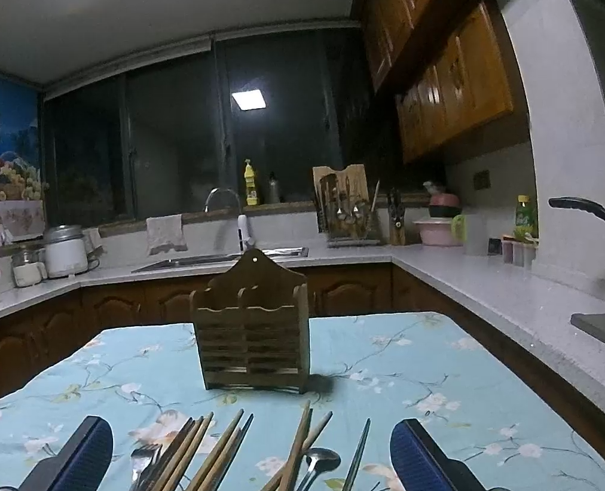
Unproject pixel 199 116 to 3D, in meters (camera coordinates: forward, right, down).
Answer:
(2.180, -0.616, -0.839)

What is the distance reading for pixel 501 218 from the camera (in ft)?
4.88

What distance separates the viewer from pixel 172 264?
1873 millimetres

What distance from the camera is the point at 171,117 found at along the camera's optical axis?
218.4 centimetres

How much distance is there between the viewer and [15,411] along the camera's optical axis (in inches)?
14.41

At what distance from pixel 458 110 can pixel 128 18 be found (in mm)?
1793

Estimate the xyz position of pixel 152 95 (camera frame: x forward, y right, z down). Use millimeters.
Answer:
(2178, -940, -1049)

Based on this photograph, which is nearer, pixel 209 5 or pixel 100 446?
pixel 100 446

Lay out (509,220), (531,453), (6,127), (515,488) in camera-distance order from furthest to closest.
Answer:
(6,127), (509,220), (531,453), (515,488)

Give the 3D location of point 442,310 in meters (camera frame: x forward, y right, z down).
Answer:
(0.874, 0.355, 0.149)

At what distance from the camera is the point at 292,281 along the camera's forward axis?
1.644 feet

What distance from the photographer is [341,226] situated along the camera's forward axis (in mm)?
1840

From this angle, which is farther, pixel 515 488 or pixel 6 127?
pixel 6 127

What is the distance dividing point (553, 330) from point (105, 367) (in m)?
0.74

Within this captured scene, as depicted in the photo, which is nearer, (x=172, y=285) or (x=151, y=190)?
(x=172, y=285)

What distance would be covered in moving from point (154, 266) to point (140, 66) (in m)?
1.44

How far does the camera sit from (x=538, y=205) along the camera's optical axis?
0.87 m

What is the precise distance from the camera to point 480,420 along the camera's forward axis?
338mm

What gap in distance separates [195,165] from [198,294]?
6.158 feet

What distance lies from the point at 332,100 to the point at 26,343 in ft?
6.72

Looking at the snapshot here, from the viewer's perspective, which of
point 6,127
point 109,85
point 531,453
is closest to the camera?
point 531,453

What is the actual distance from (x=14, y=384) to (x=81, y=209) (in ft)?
4.96

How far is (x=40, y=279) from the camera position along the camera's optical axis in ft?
5.33
